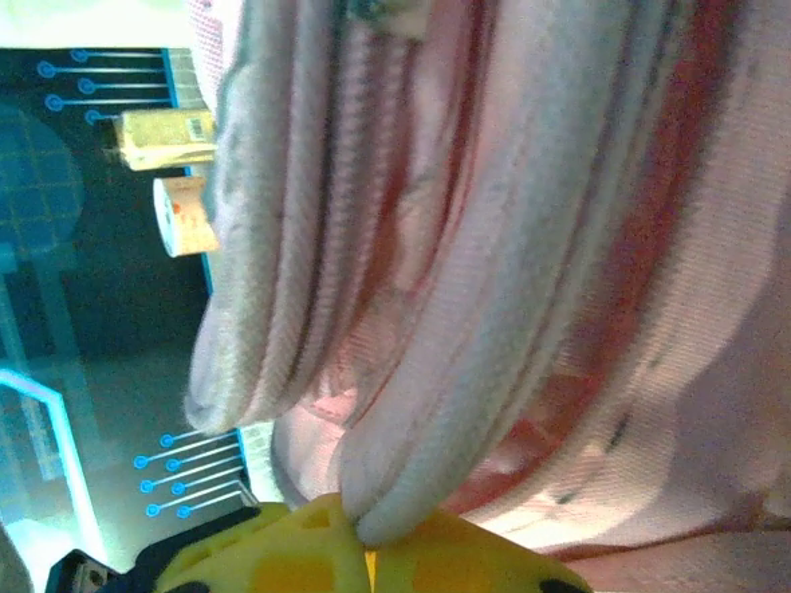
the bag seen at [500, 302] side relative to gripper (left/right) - Right
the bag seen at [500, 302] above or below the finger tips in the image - Above
